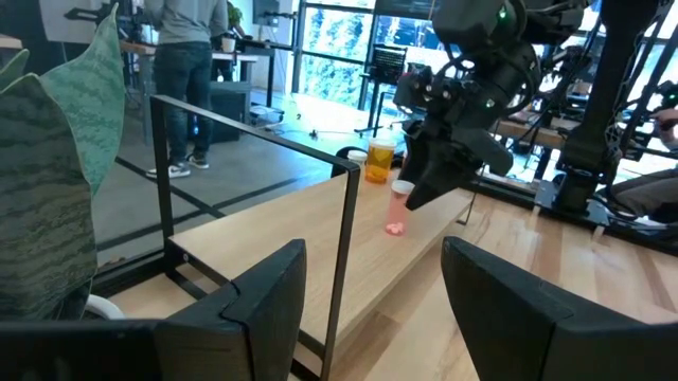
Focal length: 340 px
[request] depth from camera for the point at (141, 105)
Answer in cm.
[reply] 304.3 cm
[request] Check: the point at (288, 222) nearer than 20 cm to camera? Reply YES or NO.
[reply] NO
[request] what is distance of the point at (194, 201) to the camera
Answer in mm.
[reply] 2296 mm
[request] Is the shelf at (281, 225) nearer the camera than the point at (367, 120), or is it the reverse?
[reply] The shelf at (281, 225)
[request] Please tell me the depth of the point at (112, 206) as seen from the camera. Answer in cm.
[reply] 213.5 cm
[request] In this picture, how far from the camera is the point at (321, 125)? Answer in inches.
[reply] 160.9 in
